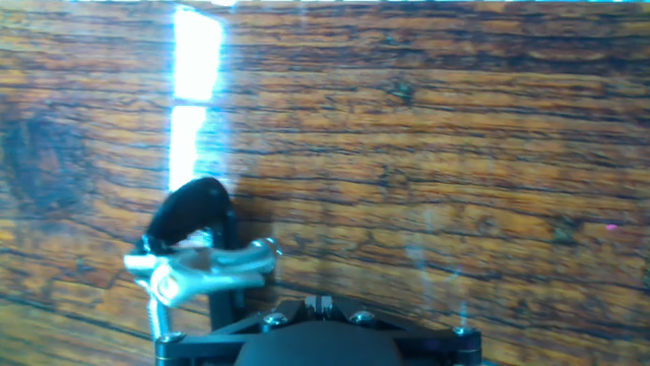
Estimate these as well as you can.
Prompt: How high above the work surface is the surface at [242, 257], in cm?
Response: It's 12.4 centimeters up.

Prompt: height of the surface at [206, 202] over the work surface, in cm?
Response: Its height is 5.8 centimeters.

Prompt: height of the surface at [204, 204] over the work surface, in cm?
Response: Its height is 6.3 centimeters.

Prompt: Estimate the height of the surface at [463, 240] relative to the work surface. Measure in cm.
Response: It's 0.0 centimeters up.

